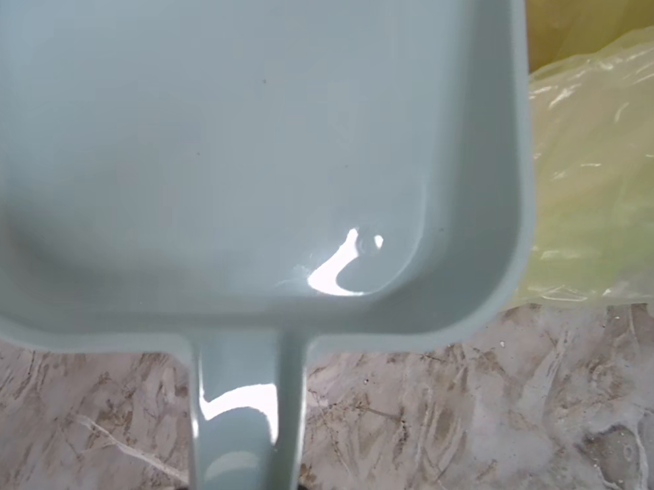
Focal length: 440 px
- dist the spot at pixel (179,475) to the spot at pixel (142,189) (centimetres): 33.1
- depth offset the spot at pixel (557,424) relative to the spot at pixel (142,189) (centimetres): 24.7
- d(the spot at pixel (509,66), the spot at pixel (210,392)) (centimetres): 8.9
- more distant of the spot at pixel (210,392) / the spot at pixel (179,475): spot at pixel (179,475)
- the spot at pixel (216,465) depth (from camera) (centimetres): 7.4
